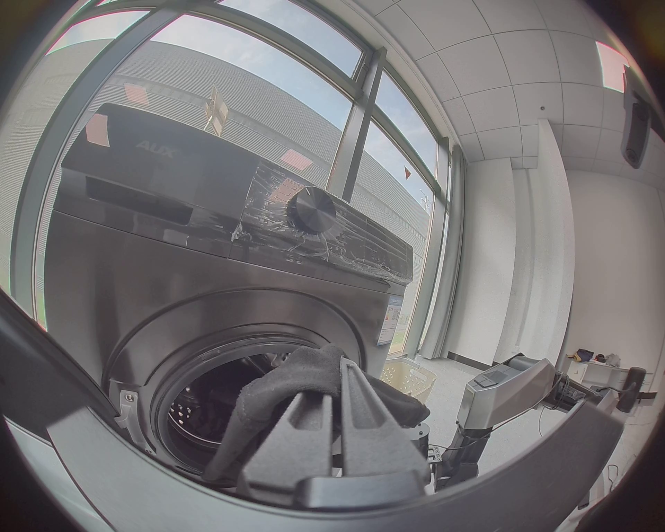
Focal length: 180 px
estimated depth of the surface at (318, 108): 0.936 m
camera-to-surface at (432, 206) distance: 1.969 m
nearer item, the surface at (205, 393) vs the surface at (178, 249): The surface at (178, 249)
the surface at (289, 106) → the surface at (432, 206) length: 1.879 m
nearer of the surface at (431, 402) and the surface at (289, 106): The surface at (289, 106)
